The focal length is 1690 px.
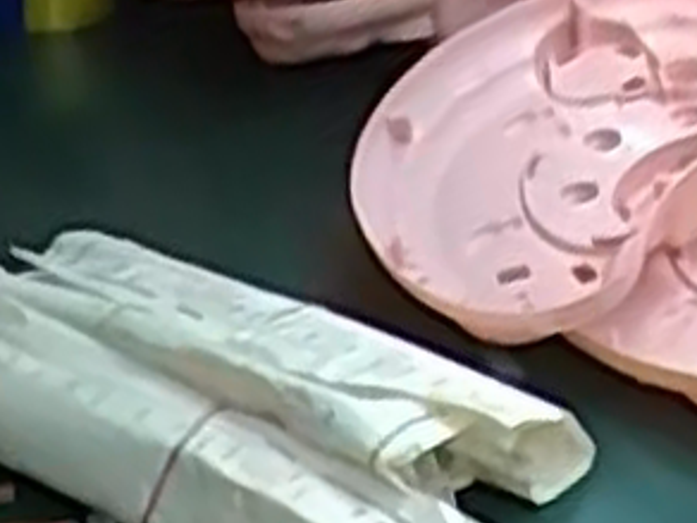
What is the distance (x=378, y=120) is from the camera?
901 mm

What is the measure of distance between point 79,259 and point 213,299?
0.073m

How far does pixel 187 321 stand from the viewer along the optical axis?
0.746 m

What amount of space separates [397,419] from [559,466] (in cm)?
8.8

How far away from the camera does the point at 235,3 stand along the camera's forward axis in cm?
110.6

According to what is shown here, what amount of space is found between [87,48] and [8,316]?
34.7 centimetres

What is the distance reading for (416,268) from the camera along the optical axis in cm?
83.2

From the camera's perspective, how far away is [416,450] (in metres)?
0.668

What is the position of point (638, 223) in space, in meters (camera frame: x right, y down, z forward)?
(0.148, -0.020, 0.862)

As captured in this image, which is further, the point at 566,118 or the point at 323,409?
the point at 566,118

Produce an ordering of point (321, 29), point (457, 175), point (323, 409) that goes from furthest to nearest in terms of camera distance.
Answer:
point (321, 29) > point (457, 175) > point (323, 409)

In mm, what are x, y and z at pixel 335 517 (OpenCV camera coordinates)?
(-5, 99, 649)

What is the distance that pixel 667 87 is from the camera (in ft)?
3.098

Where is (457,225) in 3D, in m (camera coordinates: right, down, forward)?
(0.055, -0.018, 0.859)

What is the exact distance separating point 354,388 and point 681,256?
0.232 meters

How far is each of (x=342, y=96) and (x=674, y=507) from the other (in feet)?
1.562

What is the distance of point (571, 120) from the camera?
0.941 meters

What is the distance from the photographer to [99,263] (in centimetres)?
80.3

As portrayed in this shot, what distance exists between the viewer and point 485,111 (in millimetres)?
933

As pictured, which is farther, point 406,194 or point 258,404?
point 406,194

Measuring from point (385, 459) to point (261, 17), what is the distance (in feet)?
1.707

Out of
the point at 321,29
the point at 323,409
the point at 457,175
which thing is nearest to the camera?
the point at 323,409

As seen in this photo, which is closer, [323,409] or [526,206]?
[323,409]
